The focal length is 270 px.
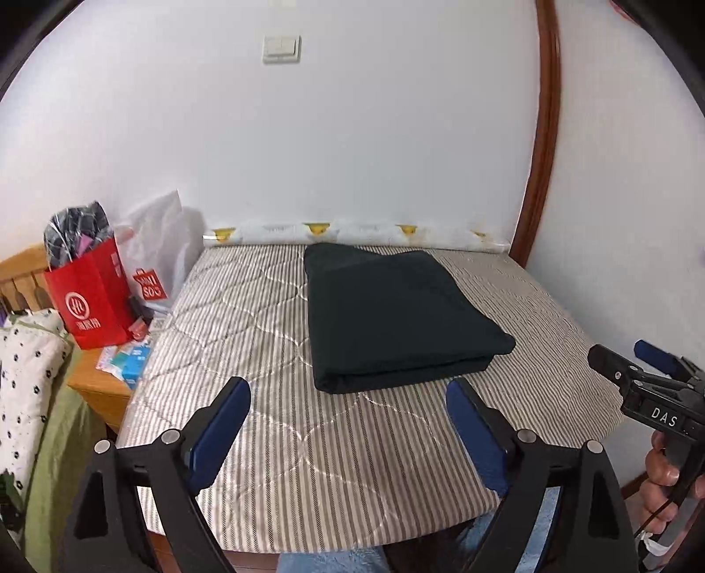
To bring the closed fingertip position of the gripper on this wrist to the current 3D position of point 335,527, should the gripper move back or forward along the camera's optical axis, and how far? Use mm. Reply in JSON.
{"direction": "forward", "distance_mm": 60}

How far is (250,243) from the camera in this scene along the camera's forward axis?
0.632 metres

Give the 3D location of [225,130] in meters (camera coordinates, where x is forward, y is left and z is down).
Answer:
(0.505, 0.300, -0.423)

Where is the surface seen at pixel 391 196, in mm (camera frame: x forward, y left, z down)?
(677, -115, -290)

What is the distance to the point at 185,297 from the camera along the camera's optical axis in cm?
45.4

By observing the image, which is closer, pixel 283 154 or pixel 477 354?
pixel 477 354

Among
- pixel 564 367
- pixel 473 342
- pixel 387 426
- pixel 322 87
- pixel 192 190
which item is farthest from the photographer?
pixel 192 190

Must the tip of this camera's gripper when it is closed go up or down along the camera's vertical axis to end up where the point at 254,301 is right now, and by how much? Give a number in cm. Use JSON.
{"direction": "up", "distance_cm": 4.0}

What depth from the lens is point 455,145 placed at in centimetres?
60.8

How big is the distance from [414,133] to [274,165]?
366 millimetres

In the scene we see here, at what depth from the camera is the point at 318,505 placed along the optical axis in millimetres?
209

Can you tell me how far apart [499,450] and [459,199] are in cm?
77.9

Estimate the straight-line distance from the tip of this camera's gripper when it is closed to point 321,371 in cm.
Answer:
16.8

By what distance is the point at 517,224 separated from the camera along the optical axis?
2.546 ft

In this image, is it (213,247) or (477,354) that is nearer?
(477,354)

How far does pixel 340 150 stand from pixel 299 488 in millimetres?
673

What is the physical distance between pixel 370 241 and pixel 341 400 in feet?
1.512

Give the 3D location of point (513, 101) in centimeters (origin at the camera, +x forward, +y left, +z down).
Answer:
(52.3, -49.2, -61.1)

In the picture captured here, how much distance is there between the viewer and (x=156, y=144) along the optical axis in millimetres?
474

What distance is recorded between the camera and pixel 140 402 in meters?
0.267

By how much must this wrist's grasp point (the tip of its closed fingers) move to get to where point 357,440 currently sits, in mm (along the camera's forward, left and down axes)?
(142, -9, 116)

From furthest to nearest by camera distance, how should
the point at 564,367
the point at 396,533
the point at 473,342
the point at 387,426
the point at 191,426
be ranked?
the point at 564,367 > the point at 473,342 > the point at 387,426 > the point at 396,533 > the point at 191,426

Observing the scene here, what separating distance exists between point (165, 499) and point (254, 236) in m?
0.652

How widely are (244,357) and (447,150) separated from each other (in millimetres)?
695

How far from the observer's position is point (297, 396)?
313mm

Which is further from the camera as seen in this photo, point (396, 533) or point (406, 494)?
point (406, 494)

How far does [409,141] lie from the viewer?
59.4 cm
